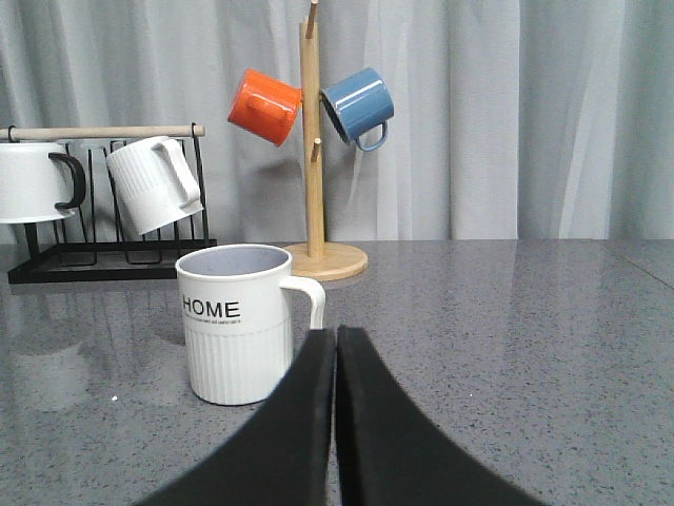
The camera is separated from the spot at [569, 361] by 42.0 cm.
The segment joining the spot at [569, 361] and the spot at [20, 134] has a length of 65.7 cm.
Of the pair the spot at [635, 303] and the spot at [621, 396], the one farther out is the spot at [635, 303].
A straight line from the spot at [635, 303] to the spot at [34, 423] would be 54.3 cm long.
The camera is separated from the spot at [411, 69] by 71.6 cm.
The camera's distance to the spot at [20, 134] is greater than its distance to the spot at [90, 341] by 17.0 cm.
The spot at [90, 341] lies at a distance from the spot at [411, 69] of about 52.2 cm.
